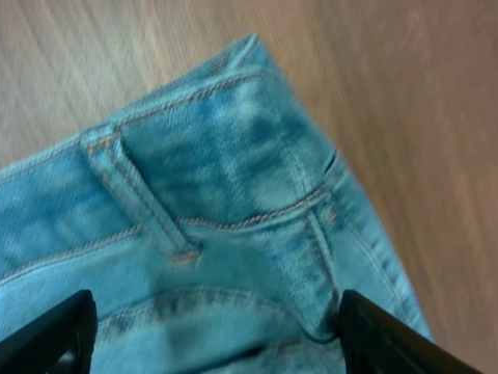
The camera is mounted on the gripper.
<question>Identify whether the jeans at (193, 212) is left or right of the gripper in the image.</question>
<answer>Easy: left.</answer>
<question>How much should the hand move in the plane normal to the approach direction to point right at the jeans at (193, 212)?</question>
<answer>Go 1.4cm to the left and 2.1cm down.</answer>
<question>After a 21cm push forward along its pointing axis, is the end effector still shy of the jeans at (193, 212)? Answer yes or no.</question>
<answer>no</answer>
